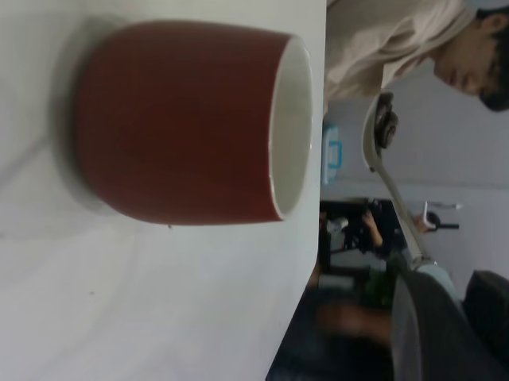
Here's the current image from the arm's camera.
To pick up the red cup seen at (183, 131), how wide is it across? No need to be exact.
11 cm
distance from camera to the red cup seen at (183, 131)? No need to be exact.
18 cm
